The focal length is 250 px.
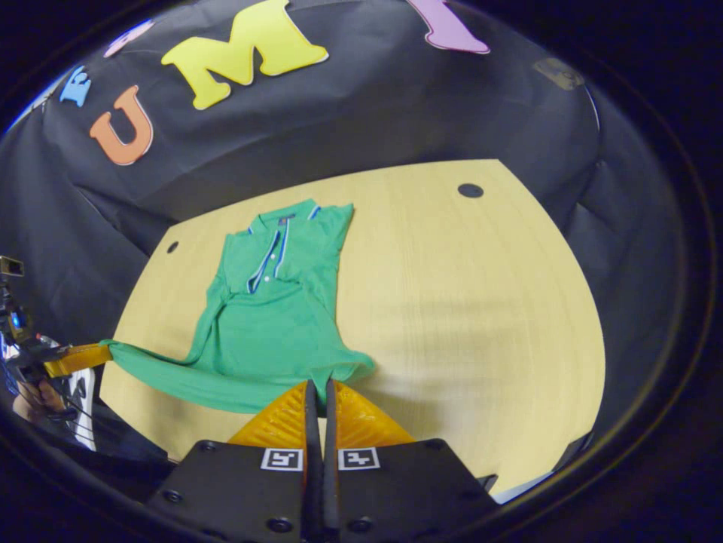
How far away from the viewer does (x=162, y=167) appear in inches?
18.38

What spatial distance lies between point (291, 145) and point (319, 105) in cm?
13.6

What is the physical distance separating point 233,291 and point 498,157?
0.719 m

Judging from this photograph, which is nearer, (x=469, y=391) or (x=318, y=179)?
(x=469, y=391)

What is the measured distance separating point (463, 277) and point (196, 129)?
2.268ft

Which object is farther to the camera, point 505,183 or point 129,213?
point 129,213

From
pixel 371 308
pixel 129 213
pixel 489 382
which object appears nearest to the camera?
pixel 489 382

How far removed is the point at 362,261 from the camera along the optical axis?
39.1 centimetres

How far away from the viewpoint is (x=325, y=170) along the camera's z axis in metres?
0.564

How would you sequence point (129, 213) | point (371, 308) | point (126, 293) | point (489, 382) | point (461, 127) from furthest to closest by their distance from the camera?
1. point (126, 293)
2. point (129, 213)
3. point (461, 127)
4. point (371, 308)
5. point (489, 382)

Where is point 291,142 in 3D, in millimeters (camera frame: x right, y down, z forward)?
(-150, -348, 477)

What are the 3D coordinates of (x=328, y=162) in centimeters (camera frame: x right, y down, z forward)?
(-7.1, -30.7, 54.1)

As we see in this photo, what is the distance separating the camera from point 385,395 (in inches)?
9.90

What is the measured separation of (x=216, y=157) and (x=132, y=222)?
1.833 ft

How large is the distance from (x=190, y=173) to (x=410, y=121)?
603 mm

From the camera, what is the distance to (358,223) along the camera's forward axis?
0.452 m

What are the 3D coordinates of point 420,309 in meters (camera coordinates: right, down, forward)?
(0.081, 0.057, 0.315)

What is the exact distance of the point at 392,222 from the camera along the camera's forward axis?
1.422 ft

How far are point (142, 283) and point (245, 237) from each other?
1.403ft

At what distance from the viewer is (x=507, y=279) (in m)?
0.309

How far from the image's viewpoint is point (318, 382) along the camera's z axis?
131 millimetres

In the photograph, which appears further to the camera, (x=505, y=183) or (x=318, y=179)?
(x=318, y=179)

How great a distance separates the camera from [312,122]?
1.424 feet
